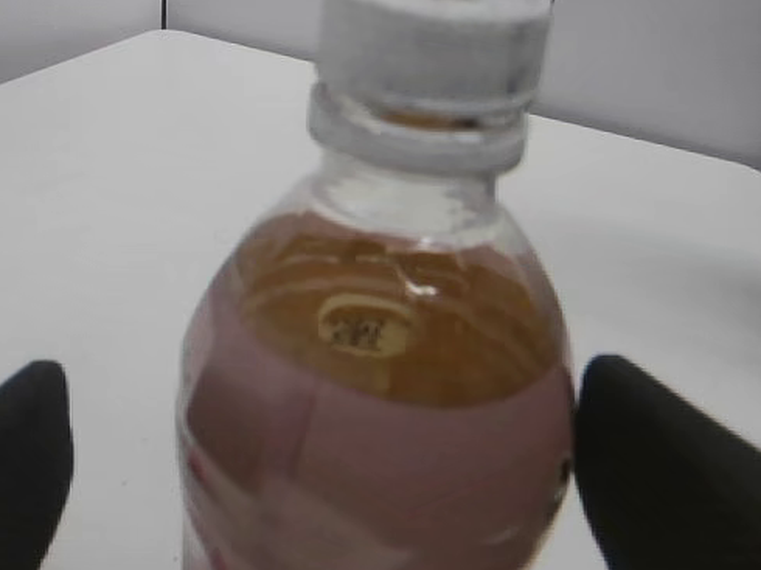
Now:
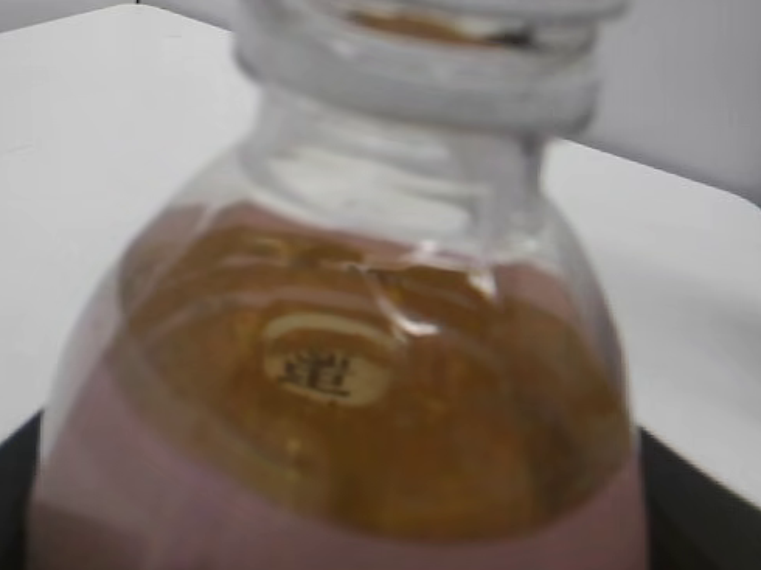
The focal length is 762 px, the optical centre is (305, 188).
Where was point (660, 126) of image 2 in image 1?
[663, 105]
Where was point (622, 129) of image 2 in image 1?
[627, 111]
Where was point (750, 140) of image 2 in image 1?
[750, 111]
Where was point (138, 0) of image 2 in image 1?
[165, 25]
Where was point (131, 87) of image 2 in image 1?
[162, 110]
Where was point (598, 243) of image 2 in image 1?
[604, 219]
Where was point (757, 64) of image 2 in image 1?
[749, 39]
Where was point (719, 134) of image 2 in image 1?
[720, 108]
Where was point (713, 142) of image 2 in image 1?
[715, 115]
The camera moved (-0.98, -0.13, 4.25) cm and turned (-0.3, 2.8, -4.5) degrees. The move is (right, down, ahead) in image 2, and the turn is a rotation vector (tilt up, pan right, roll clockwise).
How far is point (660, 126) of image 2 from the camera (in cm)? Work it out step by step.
In image 1: (663, 105)
Lens distortion: small
Without the rotation = (663, 105) rotated by (0.3, -2.8, 4.5) degrees = (624, 129)
Parallax in x = 624 - 660 = -36 px
Pixels from centre = 624 - 305 = 319 px
Depth = (focal length * move right - pixels from centre * move ahead) / parallax = (762 * (-0.98) - 319 * 4.25) / (-36) = (-746.76 - 1355.75) / (-36) = -2102.51 / (-36) = 58.4 cm
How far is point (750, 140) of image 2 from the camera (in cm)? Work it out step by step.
In image 1: (750, 111)
Lens distortion: small
Without the rotation = (750, 111) rotated by (0.3, -2.8, 4.5) degrees = (706, 142)
Parallax in x = 706 - 750 = -44 px
Pixels from centre = 706 - 305 = 401 px
Depth = (focal length * move right - pixels from centre * move ahead) / parallax = (762 * (-0.98) - 401 * 4.25) / (-44) = (-746.76 - 1704.25) / (-44) = -2451.01 / (-44) = 55.7 cm
